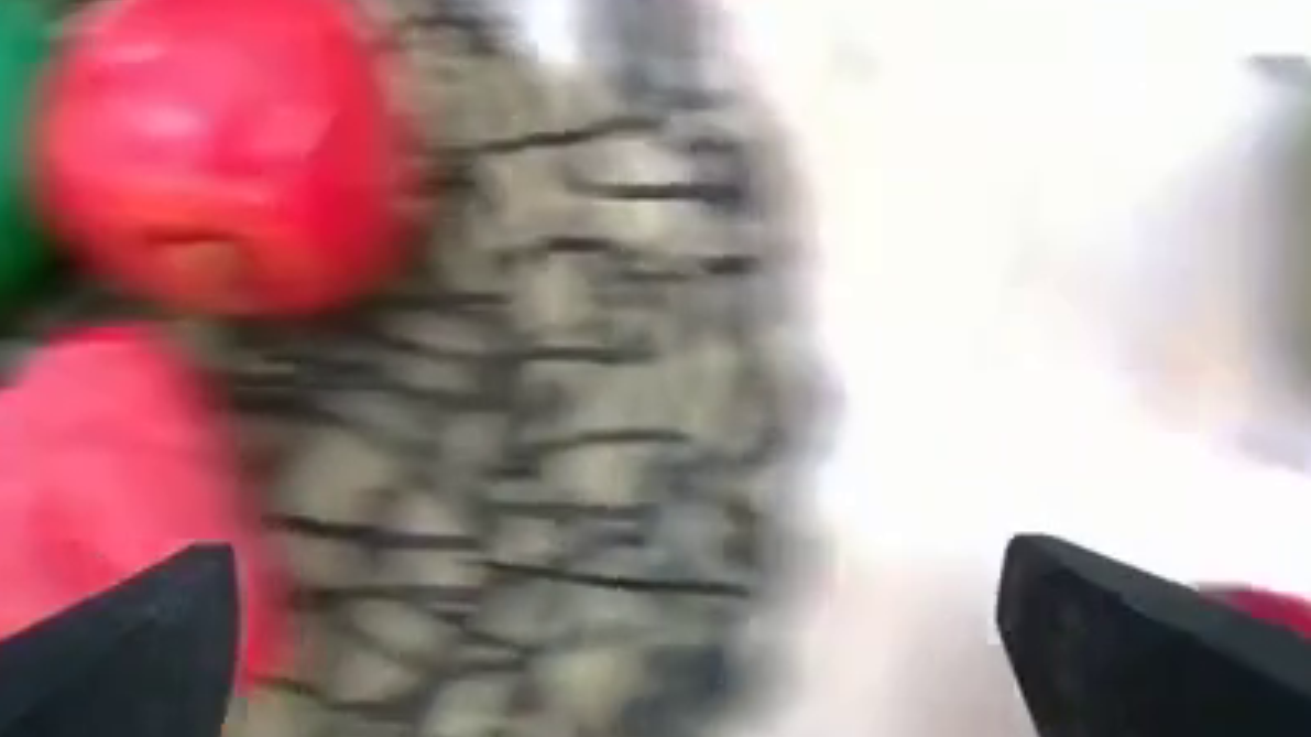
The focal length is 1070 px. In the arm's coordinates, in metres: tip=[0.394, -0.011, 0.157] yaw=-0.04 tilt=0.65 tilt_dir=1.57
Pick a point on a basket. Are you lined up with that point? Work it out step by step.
Basket: at (546, 622)
Where the gripper would land if it went straight down: (587, 672)
Offset right in the picture ~ -0.010 m
Offset up in the picture ~ 0.013 m
Picture right, in the arm's axes = (cos(yaw), sin(yaw)) = (cos(-0.04), sin(-0.04)) = (0.999, -0.040)
Picture up, in the arm's axes = (-sin(yaw), cos(yaw)) = (0.040, 0.999)
Move = offset right * picture right + offset up * picture up = -0.010 * (0.999, -0.040) + 0.013 * (0.040, 0.999) = (-0.009, 0.013) m
Goal = tip + move = (0.394, -0.011) + (-0.009, 0.013) = (0.385, 0.002) m
Length of the move = sqrt((-0.009)**2 + 0.013**2) = 0.016 m
Lined up (within 0.02 m)? 0.016 < 0.02, so yes
